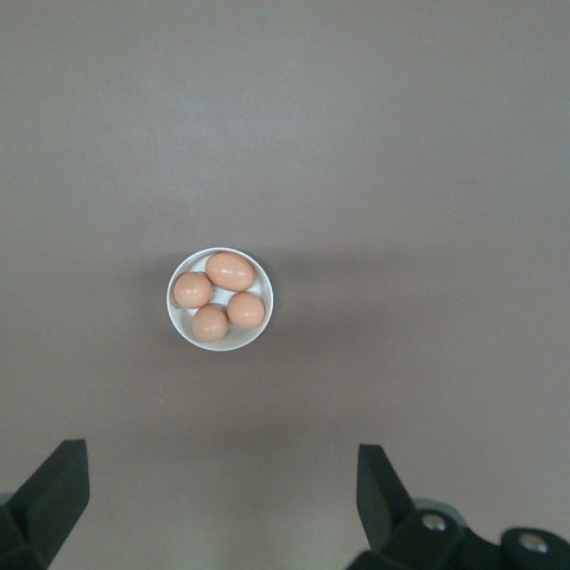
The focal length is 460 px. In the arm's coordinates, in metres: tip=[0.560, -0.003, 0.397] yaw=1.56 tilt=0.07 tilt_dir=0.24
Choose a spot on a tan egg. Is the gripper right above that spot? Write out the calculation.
Tan egg: at (245, 305)
Where the gripper would land: (238, 282)
Error right in the image ≈ 0.007 m
Error up in the image ≈ -0.026 m
Image right, in the arm's axes = (cos(yaw), sin(yaw)) = (cos(1.56), sin(1.56)) = (0.011, 1.000)
Image up, in the arm's axes = (-sin(yaw), cos(yaw)) = (-1.000, 0.011)
Move = error right × image right + error up × image up = 0.007 × (0.011, 1.000) + (-0.026) × (-1.000, 0.011) = (0.026, 0.007) m
Goal = tip + move = (0.560, -0.003) + (0.026, 0.007) = (0.586, 0.004) m
Length of the move = √(0.026² + 0.007²) = 0.027 m
Lined up (within 0.02 m)? 0.027 ≥ 0.02, so no
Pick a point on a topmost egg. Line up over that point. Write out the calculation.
Topmost egg: at (228, 270)
Where the gripper would land: (238, 282)
Error right in the image ≈ -0.011 m
Error up in the image ≈ 0.014 m
Image right, in the arm's axes = (cos(yaw), sin(yaw)) = (cos(1.56), sin(1.56)) = (0.011, 1.000)
Image up, in the arm's axes = (-sin(yaw), cos(yaw)) = (-1.000, 0.011)
Move = error right × image right + error up × image up = -0.011 × (0.011, 1.000) + 0.014 × (-1.000, 0.011) = (-0.014, -0.011) m
Goal = tip + move = (0.560, -0.003) + (-0.014, -0.011) = (0.546, -0.014) m
Length of the move = √((-0.014)² + (-0.011)²) = 0.018 m
Lined up to begin with (within 0.02 m)? 0.018 < 0.02, so yes
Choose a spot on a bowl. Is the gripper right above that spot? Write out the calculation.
Bowl: at (239, 337)
Where the gripper would land: (238, 282)
Error right in the image ≈ 0.000 m
Error up in the image ≈ -0.066 m
Image right, in the arm's axes = (cos(yaw), sin(yaw)) = (cos(1.56), sin(1.56)) = (0.011, 1.000)
Image up, in the arm's axes = (-sin(yaw), cos(yaw)) = (-1.000, 0.011)
Move = error right × image right + error up × image up = 0.000 × (0.011, 1.000) + (-0.066) × (-1.000, 0.011) = (0.066, -0.001) m
Goal = tip + move = (0.560, -0.003) + (0.066, -0.001) = (0.626, -0.004) m
Length of the move = √(0.066² + (-0.001)²) = 0.066 m
Lined up (within 0.02 m)? 0.066 ≥ 0.02, so no
